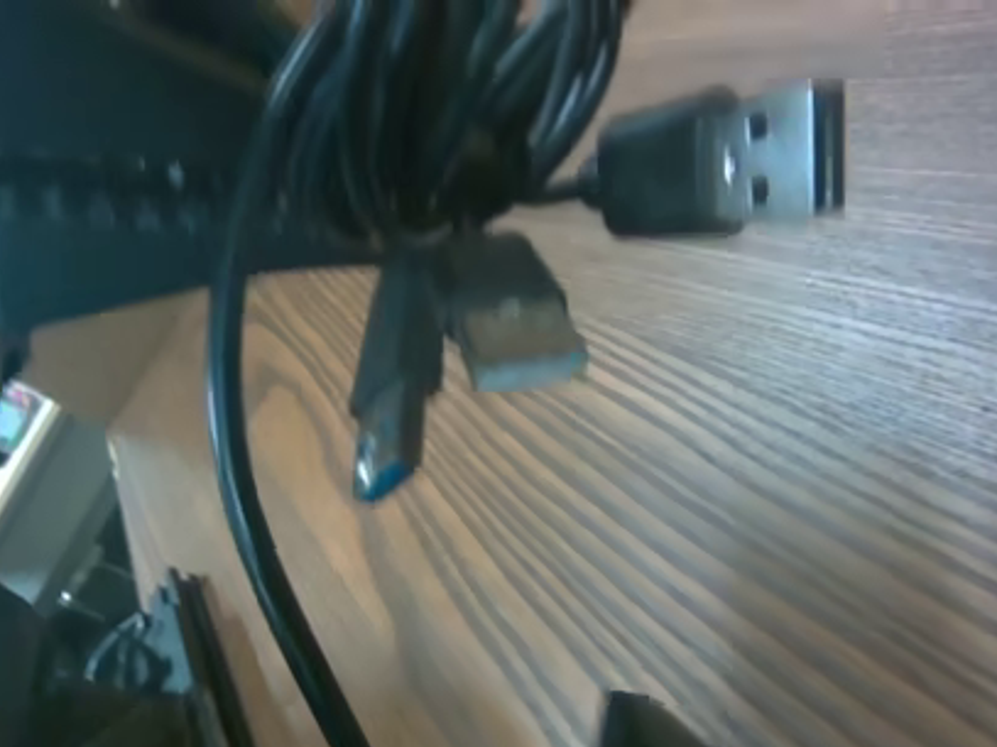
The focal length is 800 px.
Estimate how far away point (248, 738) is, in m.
0.359
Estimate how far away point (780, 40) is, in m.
0.287
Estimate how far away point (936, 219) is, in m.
0.209
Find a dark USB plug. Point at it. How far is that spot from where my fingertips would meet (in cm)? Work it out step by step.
Where the fingertips would meet: at (404, 731), depth ~ 9.5 cm
Dark USB plug: at (711, 162), depth ~ 8.1 cm
Forward = object depth - fingertip depth = 8.1 - 9.5 = -1.4 cm
Right of the fingertips ~ 3.2 cm
Down from the fingertips ~ -6.3 cm
Total distance = sqrt(forward**2 + right**2 + down**2) = sqrt((-1.4)**2 + 3.2**2 + (-6.3)**2) = 7.2 cm
